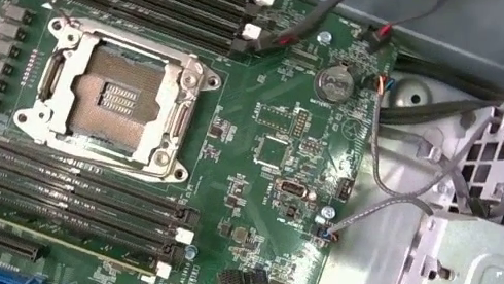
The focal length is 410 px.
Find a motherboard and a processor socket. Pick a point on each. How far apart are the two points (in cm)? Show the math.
Motherboard: at (101, 151), depth ≈ 22.9 cm
Processor socket: at (114, 105), depth ≈ 23.0 cm
Gap across the image ≈ 2.7 cm
Depth gap = 23.0 - 22.9 = 0.1 cm
Total distance = √(gap across the image² + depth gap²) = √(2.7² + 0.1²) = 2.7 cm
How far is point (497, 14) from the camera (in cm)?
19.2
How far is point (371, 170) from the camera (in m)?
0.242
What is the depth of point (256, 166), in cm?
23.4
